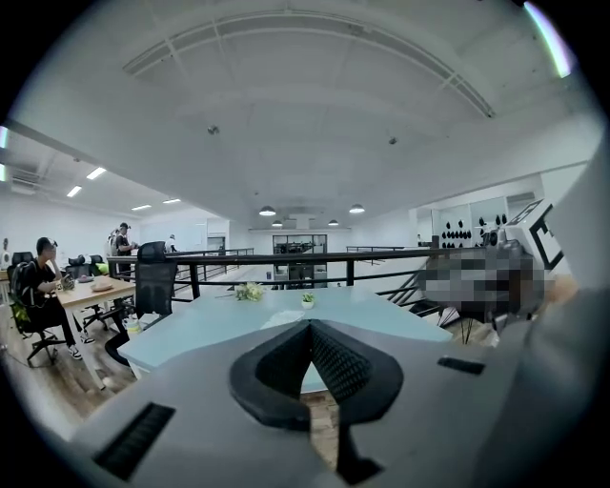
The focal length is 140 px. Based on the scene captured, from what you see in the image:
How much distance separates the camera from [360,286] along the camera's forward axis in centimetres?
110.2

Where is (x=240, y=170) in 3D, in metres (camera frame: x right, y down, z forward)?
(-1.941, -2.220, 3.660)

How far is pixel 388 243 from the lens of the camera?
4.820m

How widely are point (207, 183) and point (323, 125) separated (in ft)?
9.956

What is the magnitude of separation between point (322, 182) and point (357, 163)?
1.403 metres

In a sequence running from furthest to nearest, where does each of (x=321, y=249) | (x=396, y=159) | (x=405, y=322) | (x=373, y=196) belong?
1. (x=321, y=249)
2. (x=373, y=196)
3. (x=396, y=159)
4. (x=405, y=322)

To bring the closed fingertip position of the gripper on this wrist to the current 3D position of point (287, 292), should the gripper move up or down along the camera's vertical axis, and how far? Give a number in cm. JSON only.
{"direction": "down", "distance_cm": 27.4}

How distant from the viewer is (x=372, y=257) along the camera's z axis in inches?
48.48

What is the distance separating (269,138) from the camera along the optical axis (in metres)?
2.703

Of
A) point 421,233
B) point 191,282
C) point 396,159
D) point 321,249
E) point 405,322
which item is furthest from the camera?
point 321,249

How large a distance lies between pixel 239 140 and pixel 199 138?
2.863ft

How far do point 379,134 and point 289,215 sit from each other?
16.147 ft

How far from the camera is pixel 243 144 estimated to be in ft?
8.993

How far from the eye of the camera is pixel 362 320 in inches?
22.59

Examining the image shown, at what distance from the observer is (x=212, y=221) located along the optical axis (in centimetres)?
485.4

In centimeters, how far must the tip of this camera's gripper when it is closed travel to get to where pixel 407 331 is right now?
58.3

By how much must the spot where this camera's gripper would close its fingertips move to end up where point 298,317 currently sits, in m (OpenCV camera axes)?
(-0.045, 0.244, 0.453)

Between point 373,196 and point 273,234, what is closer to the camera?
point 373,196

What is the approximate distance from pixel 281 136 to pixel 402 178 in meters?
3.510

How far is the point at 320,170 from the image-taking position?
402.4cm

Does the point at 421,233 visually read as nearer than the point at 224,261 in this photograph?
No

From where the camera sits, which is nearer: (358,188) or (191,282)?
(191,282)

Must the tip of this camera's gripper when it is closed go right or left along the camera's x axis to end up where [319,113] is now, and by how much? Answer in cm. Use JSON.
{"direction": "right", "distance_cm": 22.0}

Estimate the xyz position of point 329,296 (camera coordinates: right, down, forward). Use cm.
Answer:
(13.9, 32.5, 89.5)

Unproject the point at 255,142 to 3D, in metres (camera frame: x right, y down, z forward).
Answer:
(-1.183, -2.384, 2.762)

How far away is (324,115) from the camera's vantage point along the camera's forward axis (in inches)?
86.28

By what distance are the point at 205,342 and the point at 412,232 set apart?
517.4 centimetres
